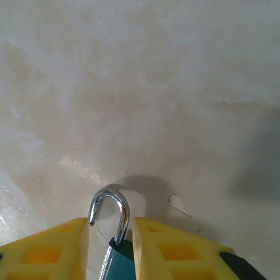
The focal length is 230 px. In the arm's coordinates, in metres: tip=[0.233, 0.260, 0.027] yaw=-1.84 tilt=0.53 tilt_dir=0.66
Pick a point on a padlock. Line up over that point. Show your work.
Padlock: at (119, 263)
Going straight down, the gripper lands at: (123, 214)
Error right in the image ≈ 0.000 m
Error up in the image ≈ -0.022 m
Image right, in the arm's axes = (cos(yaw), sin(yaw)) = (cos(-1.84), sin(-1.84)) = (-0.266, -0.964)
Image up, in the arm's axes = (-sin(yaw), cos(yaw)) = (0.964, -0.266)
Move = error right × image right + error up × image up = 0.000 × (-0.266, -0.964) + (-0.022) × (0.964, -0.266) = (-0.021, 0.006) m
New position = tip + move = (0.233, 0.260) + (-0.021, 0.006) = (0.212, 0.266) m
Distance to move = √((-0.021)² + 0.006²) = 0.022 m
Lined up before the move (within 0.02 m)? 0.022 ≥ 0.02, so no
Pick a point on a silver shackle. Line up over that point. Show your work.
Silver shackle: at (116, 198)
Going straight down, the gripper lands at: (123, 214)
Error right in the image ≈ -0.004 m
Error up in the image ≈ 0.006 m
Image right, in the arm's axes = (cos(yaw), sin(yaw)) = (cos(-1.84), sin(-1.84)) = (-0.266, -0.964)
Image up, in the arm's axes = (-sin(yaw), cos(yaw)) = (0.964, -0.266)
Move = error right × image right + error up × image up = -0.004 × (-0.266, -0.964) + 0.006 × (0.964, -0.266) = (0.007, 0.002) m
New position = tip + move = (0.233, 0.260) + (0.007, 0.002) = (0.240, 0.262) m
Distance to move = √(0.007² + 0.002²) = 0.007 m
Lined up before the move (within 0.02 m)? 0.007 < 0.02, so yes
